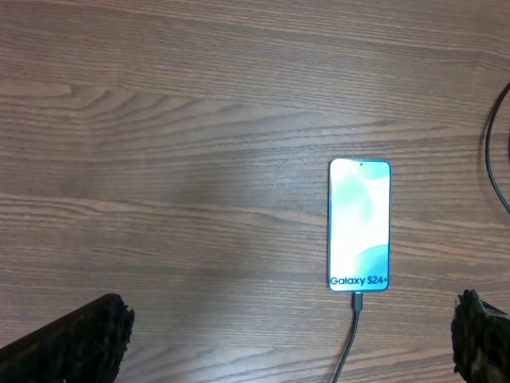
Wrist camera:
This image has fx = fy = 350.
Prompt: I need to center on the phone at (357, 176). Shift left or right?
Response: right

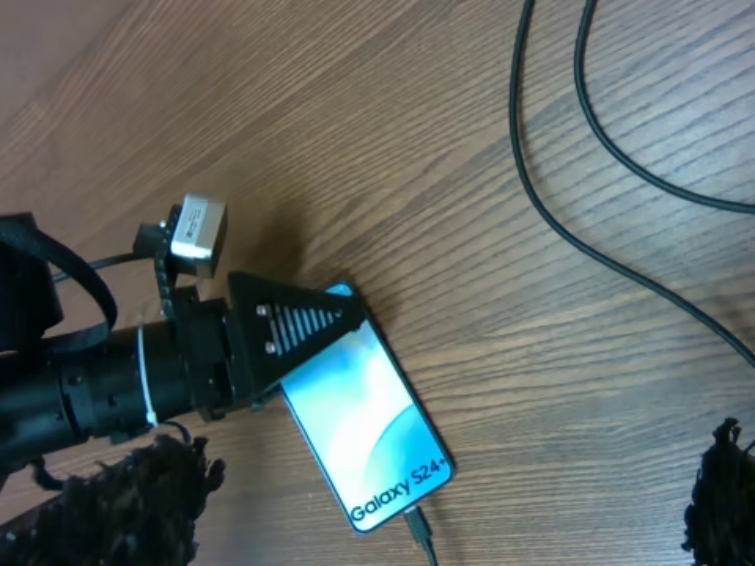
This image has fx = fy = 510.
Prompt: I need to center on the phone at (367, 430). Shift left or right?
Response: left

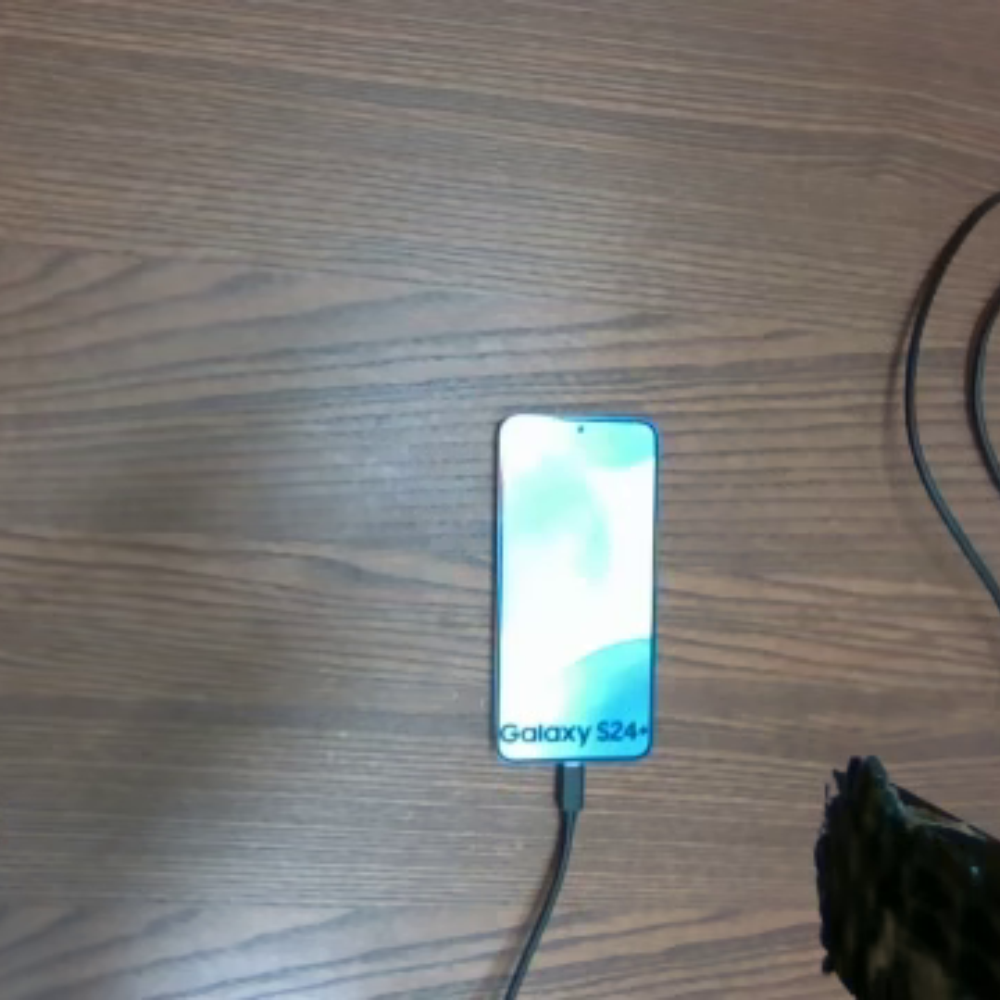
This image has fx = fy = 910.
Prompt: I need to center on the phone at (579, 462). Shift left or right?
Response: right

